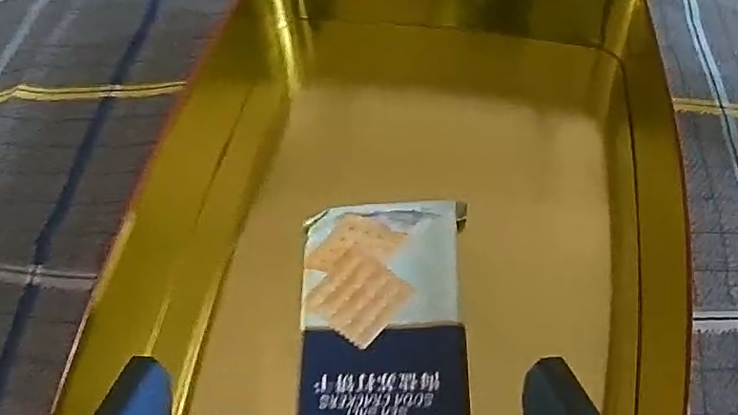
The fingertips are 6.8 cm off the tabletop.
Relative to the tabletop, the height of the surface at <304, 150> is 0.0 cm.
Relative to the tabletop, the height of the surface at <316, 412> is 1.9 cm.
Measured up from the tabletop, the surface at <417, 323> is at 1.9 cm.
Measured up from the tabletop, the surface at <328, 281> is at 1.8 cm.
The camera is 19.7 cm above the tabletop.
